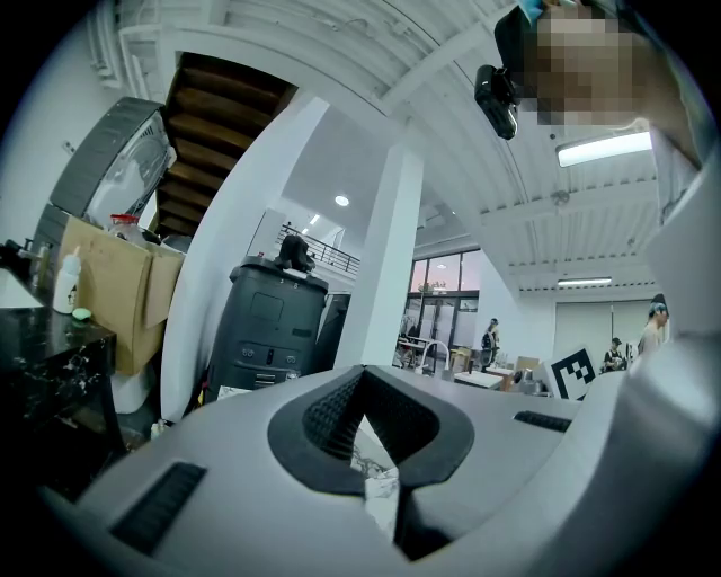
Which would the camera see as farther away: the surface at x=421, y=145 or the surface at x=303, y=365? Answer in a sentence. -> It's the surface at x=421, y=145.
Quick one: depth of the surface at x=512, y=343? Tell me briefly. -> Around 3.84 m.
How far does the surface at x=344, y=251 lie from the point of view of this shot? Tell me briefly. -> Roughly 7.30 m.
